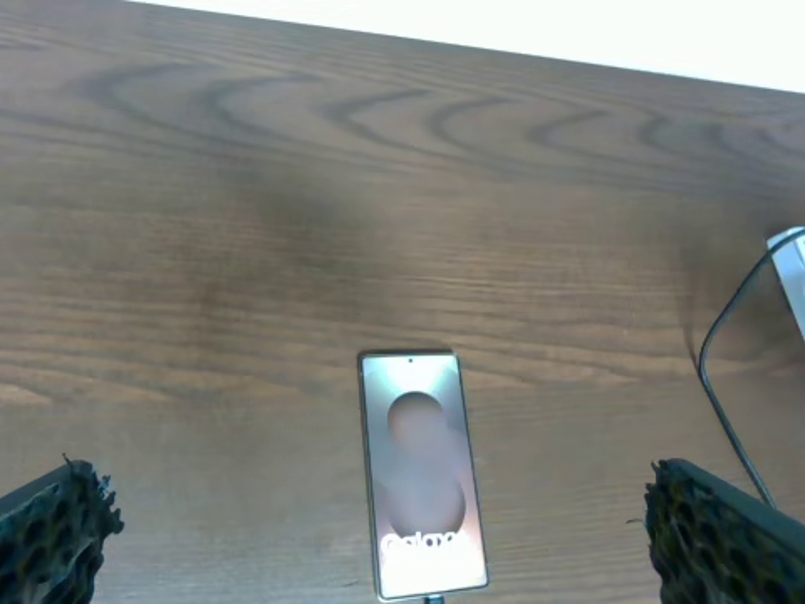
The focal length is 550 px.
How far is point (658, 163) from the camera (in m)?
0.559
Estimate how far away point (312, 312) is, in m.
0.408
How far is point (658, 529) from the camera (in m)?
0.094
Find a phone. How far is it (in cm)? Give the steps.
Location: (430, 559)
Endpoints: (367, 477), (472, 465)
Span in the image = √((472 − 367)² + (477 − 465)²) = 106 px
Actual span ≈ 7.6 cm
Distance from the camera = focal length × actual span / span in the image = 550 × 7.6 / 106 = 39.4 cm
